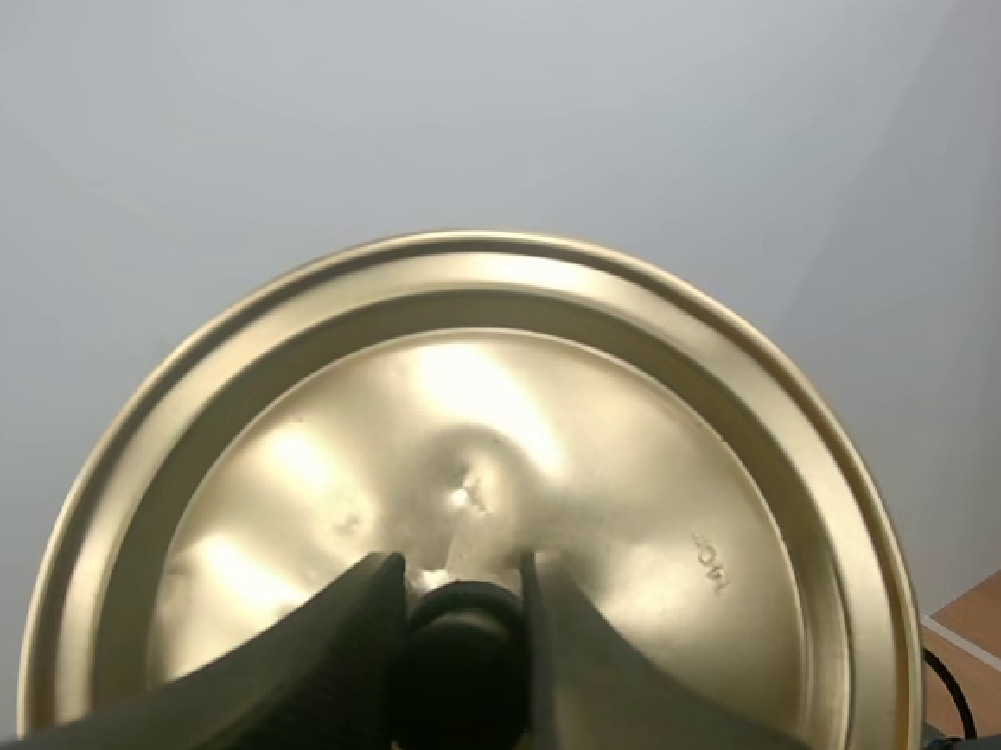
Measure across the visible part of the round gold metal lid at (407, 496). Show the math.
Physical span ~ 15.9 cm
Opposite edges: (90, 460), (897, 553)
Apparent span = sqrt((897 - 90)**2 + (553 - 460)**2) = 812 px
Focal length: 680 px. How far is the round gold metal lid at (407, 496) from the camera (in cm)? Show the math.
Distance from the camera = focal length * physical span / apparent span = 680 * 15.9 / 812 = 13.3 cm
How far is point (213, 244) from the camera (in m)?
0.417
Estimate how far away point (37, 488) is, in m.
0.418
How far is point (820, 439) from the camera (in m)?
0.131
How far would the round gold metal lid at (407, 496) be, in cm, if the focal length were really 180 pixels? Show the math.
Distance from the camera = focal length * physical span / apparent span = 180 * 15.9 / 812 = 3.5 cm
